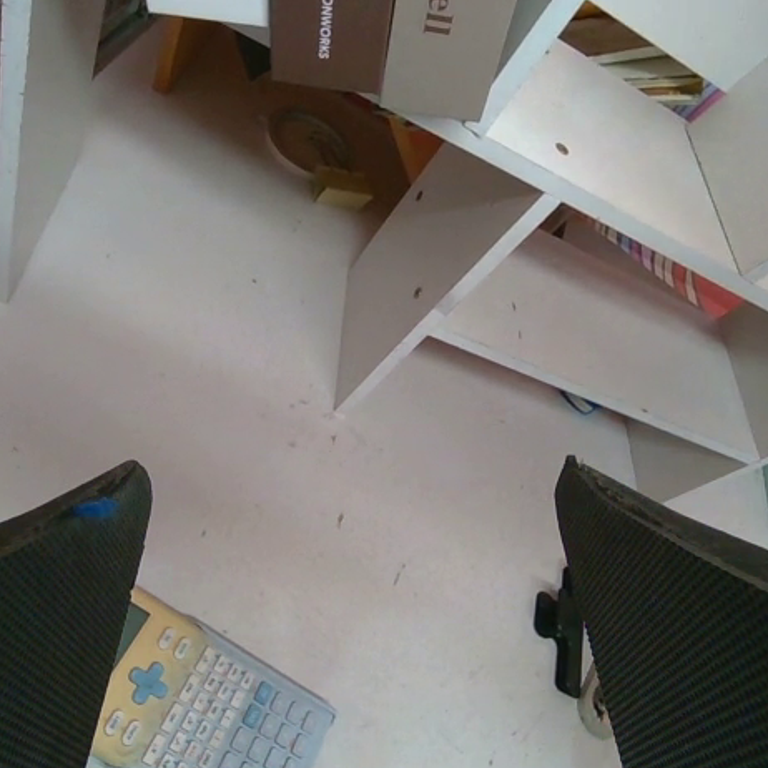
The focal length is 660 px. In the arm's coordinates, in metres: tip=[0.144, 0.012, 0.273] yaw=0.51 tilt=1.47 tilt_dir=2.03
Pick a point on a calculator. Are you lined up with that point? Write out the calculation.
Calculator: pixel (198, 720)
Where the gripper would land if it went straight down: (133, 670)
Error right in the image ≈ 0.037 m
Error up in the image ≈ -0.022 m
Image right, in the arm's axes = (cos(yaw), sin(yaw)) = (cos(0.51), sin(0.51)) = (0.873, 0.488)
Image up, in the arm's axes = (-sin(yaw), cos(yaw)) = (-0.488, 0.873)
Move = error right * image right + error up * image up = 0.037 * (0.873, 0.488) + (-0.022) * (-0.488, 0.873) = (0.043, -0.001) m
Target = tip + move = (0.144, 0.012) + (0.043, -0.001) = (0.187, 0.011) m
Distance to move = sqrt(0.043^2 + (-0.001)^2) = 0.043 m
Lined up (within 0.02 m)? 0.043 >= 0.02, so no
